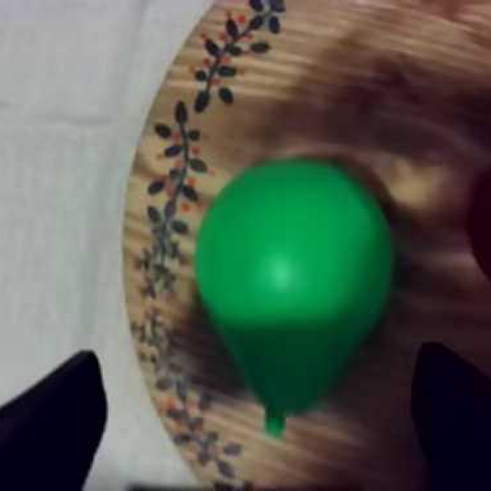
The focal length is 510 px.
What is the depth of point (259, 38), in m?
0.183
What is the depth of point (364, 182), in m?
0.183
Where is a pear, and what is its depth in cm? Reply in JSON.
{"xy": [294, 274], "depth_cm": 13.5}
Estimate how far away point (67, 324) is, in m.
0.219
